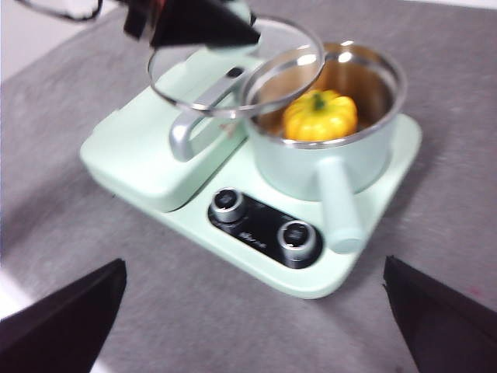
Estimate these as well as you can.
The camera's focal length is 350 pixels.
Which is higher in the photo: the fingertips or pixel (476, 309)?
The fingertips.

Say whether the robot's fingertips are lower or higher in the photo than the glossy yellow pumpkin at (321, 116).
Lower.

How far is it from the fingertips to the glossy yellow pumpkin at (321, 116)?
27.3 centimetres.

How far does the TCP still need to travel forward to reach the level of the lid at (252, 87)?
27.6 centimetres.

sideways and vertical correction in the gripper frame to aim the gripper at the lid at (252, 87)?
0.2 centimetres left / 3.5 centimetres up.

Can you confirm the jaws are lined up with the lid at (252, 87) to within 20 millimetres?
No.

